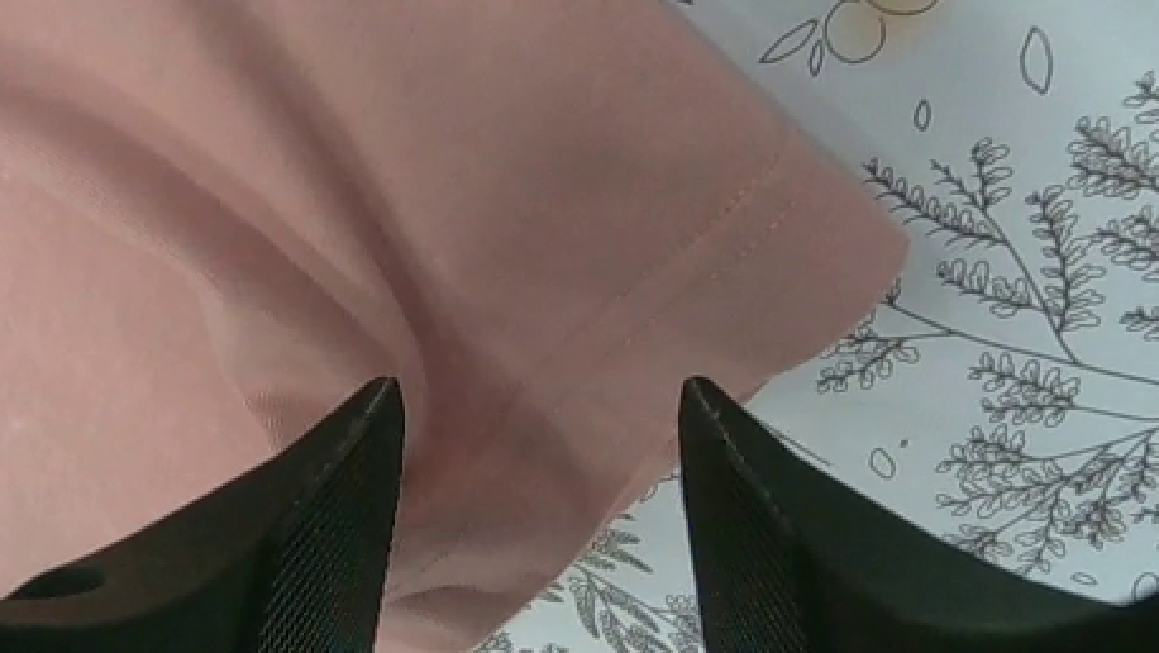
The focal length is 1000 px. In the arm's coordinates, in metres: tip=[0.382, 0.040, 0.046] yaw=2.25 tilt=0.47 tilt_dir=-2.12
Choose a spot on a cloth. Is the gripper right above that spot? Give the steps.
Cloth: at (188, 94)
Spot straight below the gripper: (568, 308)
Offset right in the image ≈ -0.067 m
Offset up in the image ≈ 0.036 m
Image right, in the arm's axes = (cos(yaw), sin(yaw)) = (cos(2.25), sin(2.25)) = (-0.628, 0.778)
Image up, in the arm's axes = (-sin(yaw), cos(yaw)) = (-0.778, -0.628)
Move = offset right × image right + offset up × image up = -0.067 × (-0.628, 0.778) + 0.036 × (-0.778, -0.628) = (0.014, -0.075) m
Goal = tip + move = (0.382, 0.040) + (0.014, -0.075) = (0.396, -0.035) m
Length of the move = √(0.014² + (-0.075)²) = 0.076 m
Lined up (within 0.02 m)? 0.076 ≥ 0.02, so no
